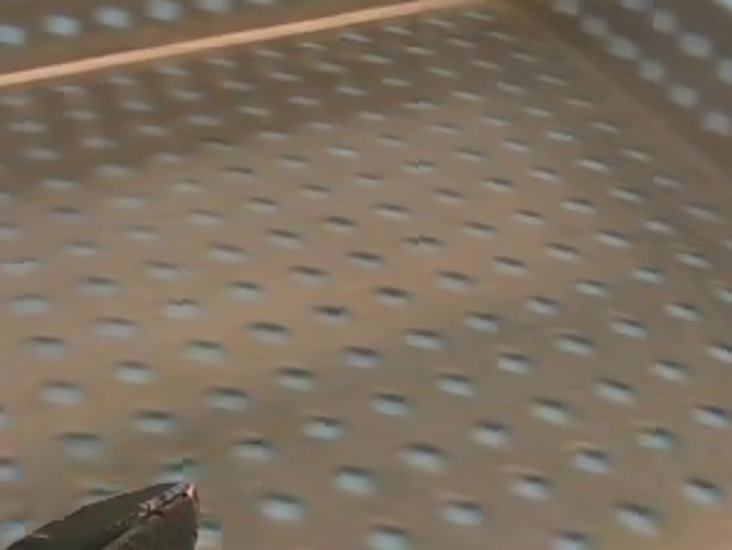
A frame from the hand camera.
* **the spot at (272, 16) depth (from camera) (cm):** 30.3
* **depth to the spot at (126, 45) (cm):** 29.0
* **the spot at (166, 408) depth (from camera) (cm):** 20.3
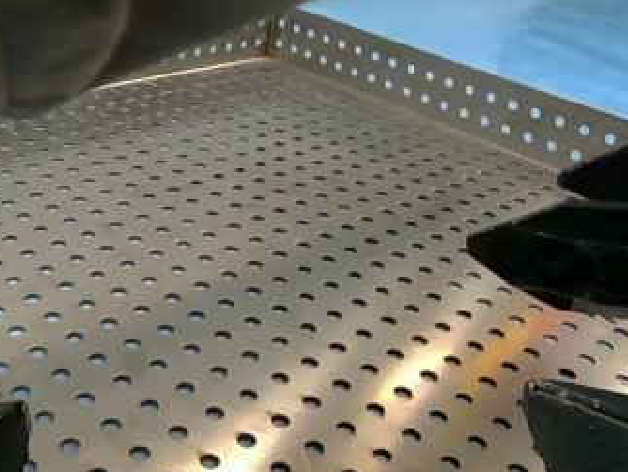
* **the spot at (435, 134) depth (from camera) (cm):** 48.5
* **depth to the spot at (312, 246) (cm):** 33.6
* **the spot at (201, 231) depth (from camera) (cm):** 33.3
